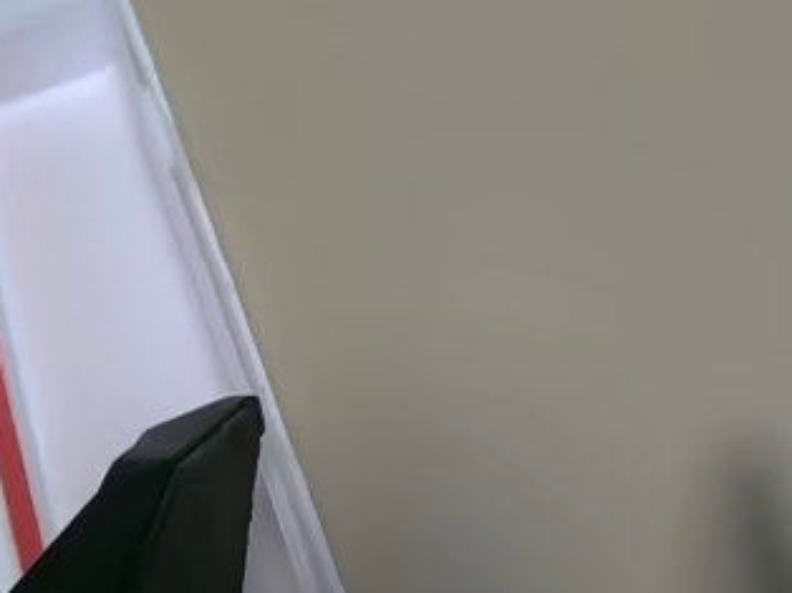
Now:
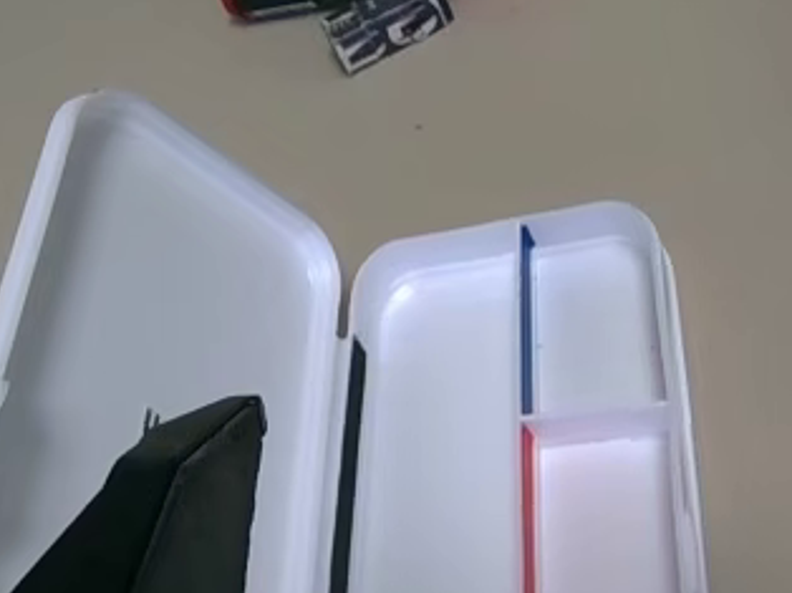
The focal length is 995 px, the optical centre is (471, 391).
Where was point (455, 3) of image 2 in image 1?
out of view
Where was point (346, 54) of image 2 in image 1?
out of view
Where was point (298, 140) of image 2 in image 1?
out of view
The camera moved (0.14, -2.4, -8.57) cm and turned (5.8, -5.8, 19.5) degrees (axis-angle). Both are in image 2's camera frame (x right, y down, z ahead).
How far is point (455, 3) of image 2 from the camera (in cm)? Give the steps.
In image 1: out of view, so can't triangulate
Estimated depth: about 34.4 cm
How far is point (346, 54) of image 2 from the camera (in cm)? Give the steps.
In image 1: out of view, so can't triangulate
Estimated depth: about 33.7 cm
